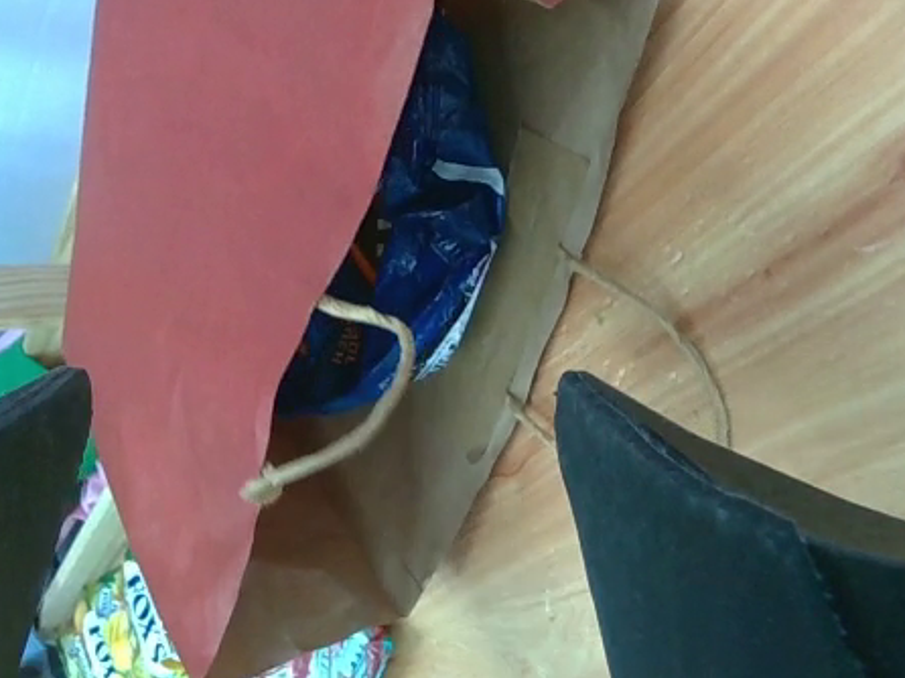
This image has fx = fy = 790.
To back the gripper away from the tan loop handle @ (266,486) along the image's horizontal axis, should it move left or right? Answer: Right.
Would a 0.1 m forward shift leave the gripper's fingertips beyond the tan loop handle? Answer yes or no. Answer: Yes.
